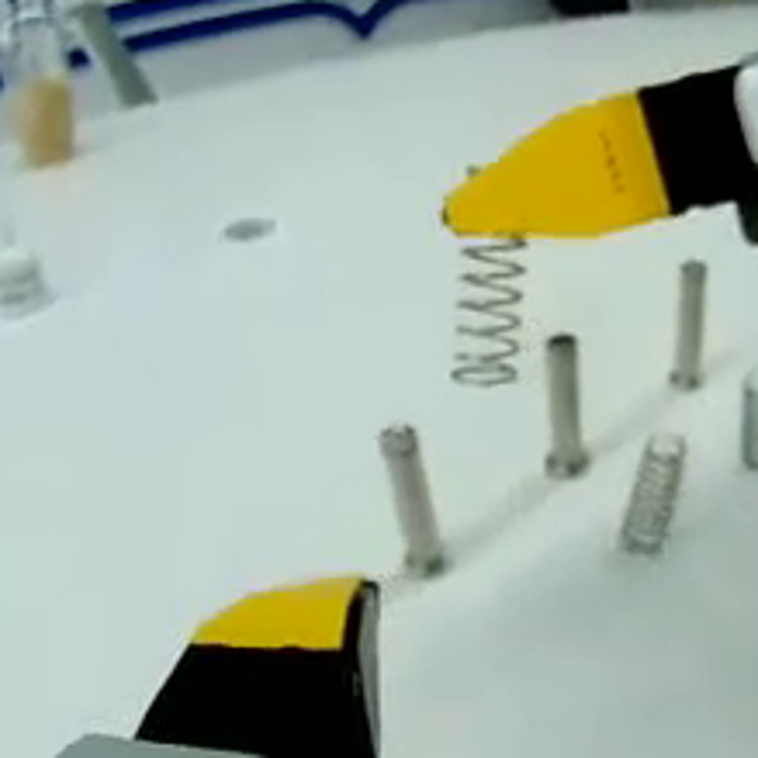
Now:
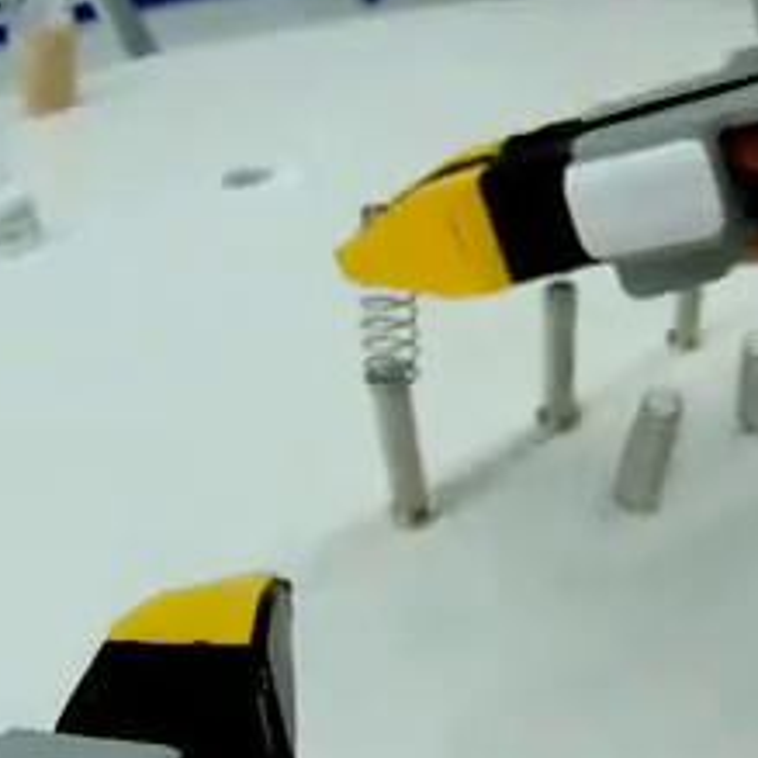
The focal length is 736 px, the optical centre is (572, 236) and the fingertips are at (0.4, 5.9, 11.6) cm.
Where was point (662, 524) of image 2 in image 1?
[673, 561]
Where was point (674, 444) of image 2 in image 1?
[679, 484]
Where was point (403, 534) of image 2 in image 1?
[420, 584]
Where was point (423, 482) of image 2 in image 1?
[437, 534]
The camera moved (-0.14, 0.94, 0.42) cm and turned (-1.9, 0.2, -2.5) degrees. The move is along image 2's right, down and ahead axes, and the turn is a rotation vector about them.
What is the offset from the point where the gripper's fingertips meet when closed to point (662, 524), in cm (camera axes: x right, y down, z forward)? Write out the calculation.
Same point in image 1: (673, 561)
Lens distortion: too large to triangulate
Estimated depth ≈ 22.7 cm
Right of the camera ≈ 3.0 cm
Down from the camera ≈ 9.4 cm
Offset = (right, down, depth) - fingertips = (3.0, 9.4, 22.7) - (0.4, 5.9, 11.6) = (2.6, 3.5, 11.1) cm
Between the fingers? no
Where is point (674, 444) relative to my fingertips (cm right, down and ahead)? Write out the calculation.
Same point in image 1: (679, 484)
Lens distortion: too large to triangulate
Estimated depth ≈ 26.0 cm
Right of the camera ≈ 3.7 cm
Down from the camera ≈ 7.6 cm
Offset = (right, down, depth) - fingertips = (3.7, 7.6, 26.0) - (0.4, 5.9, 11.6) = (3.3, 1.7, 14.4) cm
Between the fingers? no
